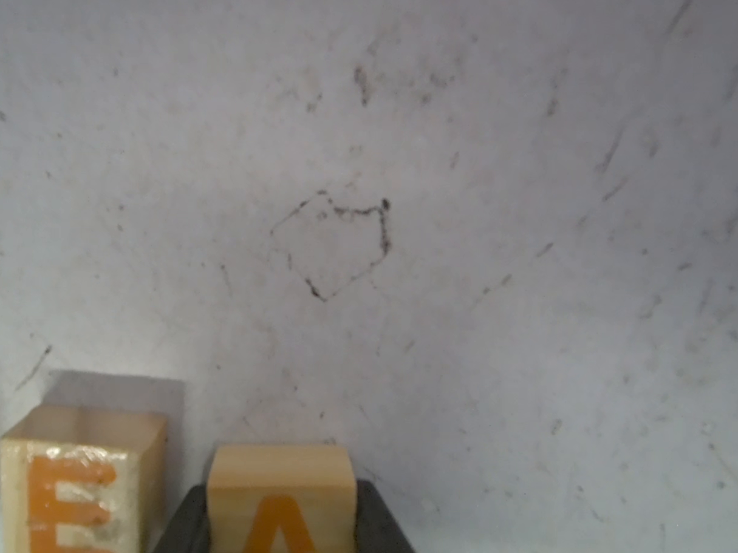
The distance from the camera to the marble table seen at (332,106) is 8.4 cm.
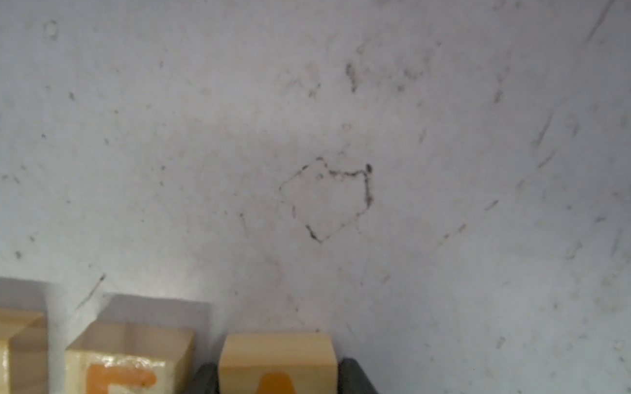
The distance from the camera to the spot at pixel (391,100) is 9.0 cm.
